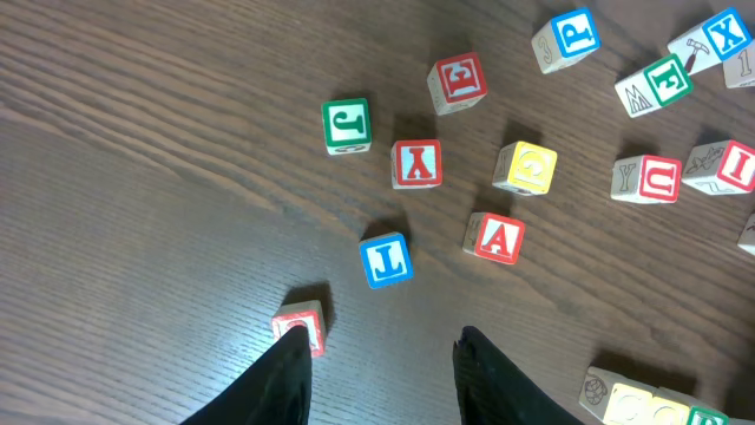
**Which vertical direction in the frame moves the gripper away from the green-lettered block @ (345, 112)?**
Down

**Moving the yellow block @ (533, 161) toward the green-lettered block @ (345, 112): is that a move to the left or to the right in this view?**
Left

**The green-lettered block @ (345, 112) is fixed in place; which horizontal direction should the turtle drawing @ (596, 390) be shifted to reach it?**
Left

**Does moving the gripper forward 4.4 inches result in the fingertips passing the yellow block @ (533, 161)?**
No

**Would the gripper's fingertips pass the green-lettered block @ (345, 112) on a forward move of 20 inches?**
Yes

**Does pushing the gripper 2 inches ahead make its fingertips undershoot the turtle drawing @ (596, 390)?**
Yes

**In the photo, compared with the green-lettered block @ (345, 112), is the turtle drawing @ (596, 390) down or up?**
Down

